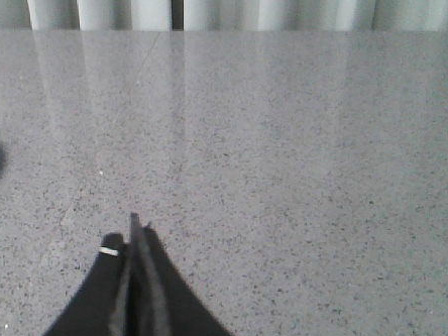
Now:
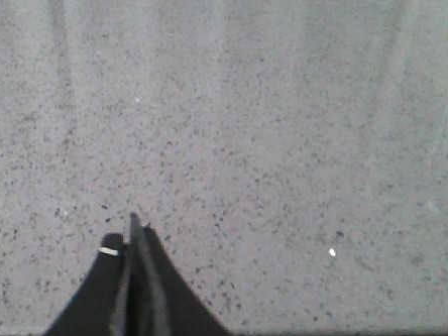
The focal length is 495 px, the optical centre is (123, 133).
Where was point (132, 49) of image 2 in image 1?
[250, 175]
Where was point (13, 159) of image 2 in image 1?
hidden
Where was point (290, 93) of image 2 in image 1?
[394, 247]
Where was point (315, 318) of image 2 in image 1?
out of view
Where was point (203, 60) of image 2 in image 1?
[315, 195]
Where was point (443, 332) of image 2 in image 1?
out of view
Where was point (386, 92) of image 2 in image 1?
out of view
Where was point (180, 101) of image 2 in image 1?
[290, 243]
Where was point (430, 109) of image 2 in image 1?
out of view
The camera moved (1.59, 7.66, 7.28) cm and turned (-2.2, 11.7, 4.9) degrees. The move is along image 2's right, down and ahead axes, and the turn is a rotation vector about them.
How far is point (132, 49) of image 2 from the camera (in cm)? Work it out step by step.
Match in image 1: (250, 175)
Lens distortion: small
Without the rotation = (250, 175) rotated by (2.2, -11.7, -4.9) degrees = (148, 148)
Shift in y = 148 − 49 = 99 px
Pixels from centre = 148 − 133 = 15 px
Depth = (focal length × move down − pixels from centre × move ahead) ÷ shift = (495 × 7.66 − 15 × 7.28) ÷ 99 = (3791.7 − 109.2) ÷ 99 = 3682.5 ÷ 99 = 37.2 cm
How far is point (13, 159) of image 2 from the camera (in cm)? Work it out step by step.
Match in image 1: hidden, so can't triangulate
Depth by eye ≈ 26.1 cm
